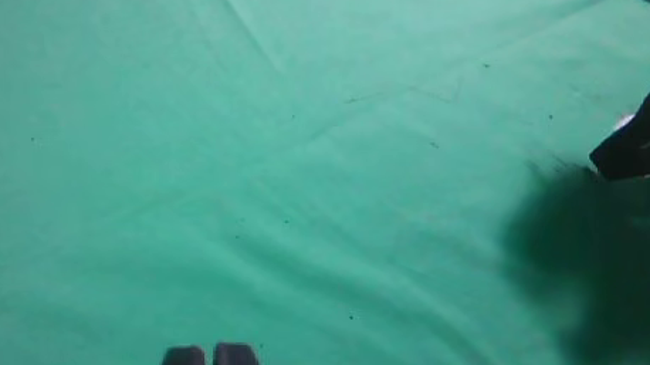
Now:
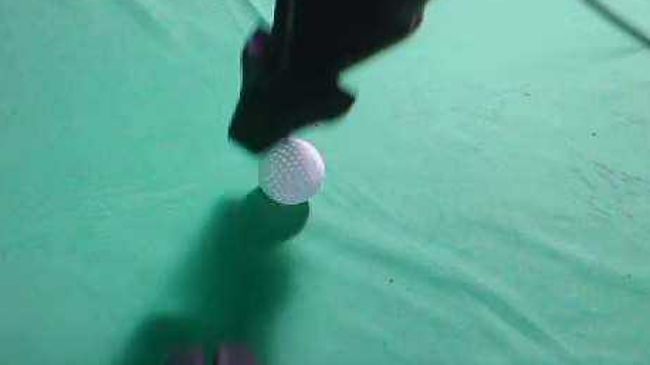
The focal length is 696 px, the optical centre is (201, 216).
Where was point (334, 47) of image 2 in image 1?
moved
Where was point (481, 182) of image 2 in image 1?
[439, 185]
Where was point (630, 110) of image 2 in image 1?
[587, 83]
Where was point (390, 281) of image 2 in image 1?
[350, 319]
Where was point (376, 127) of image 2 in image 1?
[331, 116]
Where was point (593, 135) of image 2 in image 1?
[550, 118]
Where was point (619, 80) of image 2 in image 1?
[578, 42]
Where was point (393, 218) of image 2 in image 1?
[351, 237]
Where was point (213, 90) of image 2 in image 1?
[148, 69]
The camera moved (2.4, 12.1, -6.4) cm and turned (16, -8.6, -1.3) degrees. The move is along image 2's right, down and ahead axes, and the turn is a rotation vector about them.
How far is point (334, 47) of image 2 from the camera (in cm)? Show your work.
Match in image 1: it moved, so can't triangulate
Estimated depth: about 29.6 cm
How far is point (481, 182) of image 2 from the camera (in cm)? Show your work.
Match in image 1: (439, 185)
Lens distortion: small
With the camera's turn undone = (439, 185) rotated by (-16, 8.6, 1.3) degrees = (571, 395)
Parallax in y = 395 - 182 = 213 px
Pixels from centre = 395 - 216 = 179 px
Depth = (focal length * move down - pixels from centre * move ahead) / parallax = (696 * 12.1 - 179 * (-6.4)) / 213 = (8421.6 - (-1145.6)) / 213 = 9567.2 / 213 = 44.9 cm
